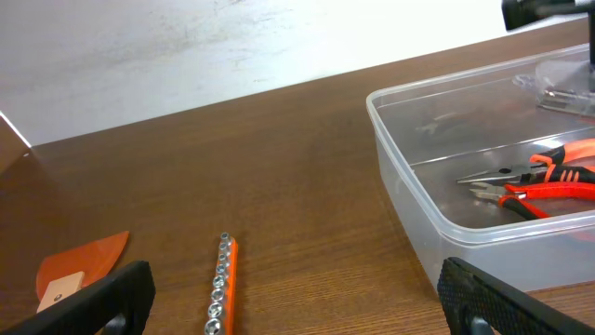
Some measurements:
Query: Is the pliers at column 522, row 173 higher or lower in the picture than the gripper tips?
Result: Higher
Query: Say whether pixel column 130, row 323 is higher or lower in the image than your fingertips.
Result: Lower
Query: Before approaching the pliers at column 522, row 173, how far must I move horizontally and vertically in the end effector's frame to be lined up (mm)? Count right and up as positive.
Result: 220, -61
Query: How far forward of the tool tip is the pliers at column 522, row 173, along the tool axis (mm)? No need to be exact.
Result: 191
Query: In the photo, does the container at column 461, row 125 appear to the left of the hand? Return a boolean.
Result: False
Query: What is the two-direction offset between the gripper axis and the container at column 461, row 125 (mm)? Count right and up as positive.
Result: 175, -28
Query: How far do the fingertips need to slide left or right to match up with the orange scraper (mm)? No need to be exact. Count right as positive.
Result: -231
